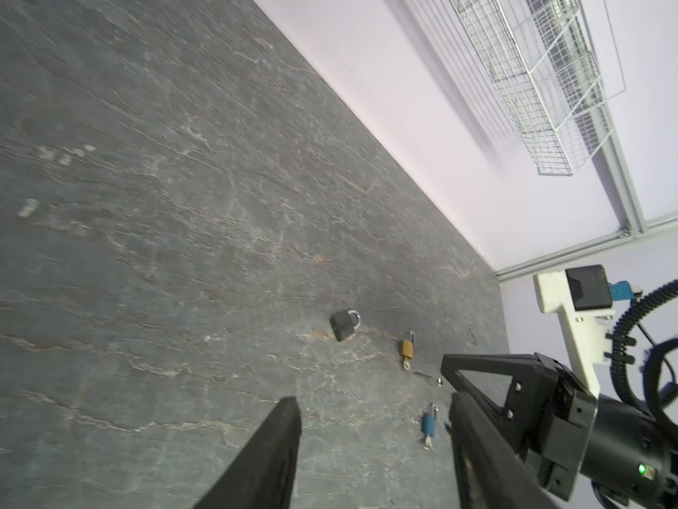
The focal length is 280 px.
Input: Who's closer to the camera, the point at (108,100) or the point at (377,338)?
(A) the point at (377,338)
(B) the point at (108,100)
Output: B
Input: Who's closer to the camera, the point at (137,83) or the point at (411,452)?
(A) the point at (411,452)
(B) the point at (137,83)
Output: B
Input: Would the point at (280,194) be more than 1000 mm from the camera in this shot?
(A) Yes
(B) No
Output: B
